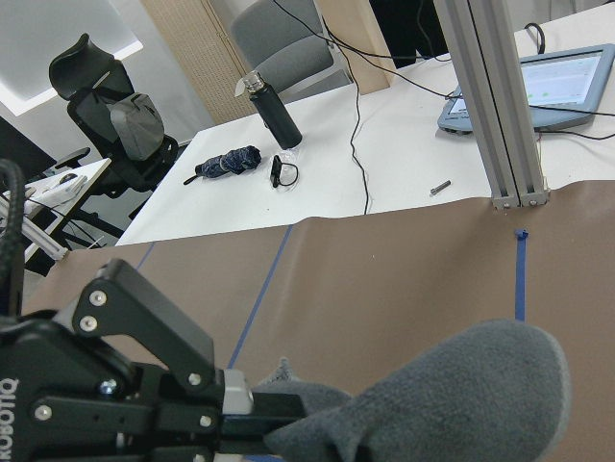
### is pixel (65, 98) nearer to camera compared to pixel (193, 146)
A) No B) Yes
A

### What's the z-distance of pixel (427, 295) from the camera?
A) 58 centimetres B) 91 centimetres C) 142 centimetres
A

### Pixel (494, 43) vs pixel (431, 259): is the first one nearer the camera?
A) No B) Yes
B

